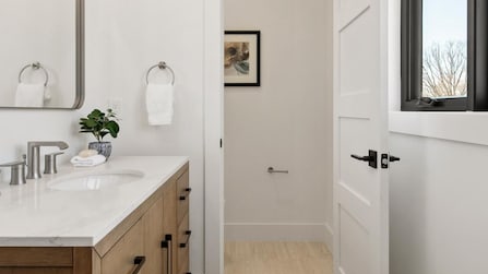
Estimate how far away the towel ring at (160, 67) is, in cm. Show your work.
Edge pixels: (144, 75), (175, 75)
True size ≈ 17.3 cm
Size in pixels = 175 - 144 = 31 px
Focal length ≈ 380 px
Depth = focal length * true size / size in pixels = 380 * 17.3 / 31 = 212.1 cm
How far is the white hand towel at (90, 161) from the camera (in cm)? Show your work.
Edge pixels: (70, 162), (105, 159)
True size ≈ 16.0 cm
Size in pixels = sqrt((105 - 70)^2 + (162 - 159)^2) = 35 px
Depth = focal length * true size / size in pixels = 380 * 16.0 / 35 = 173.7 cm
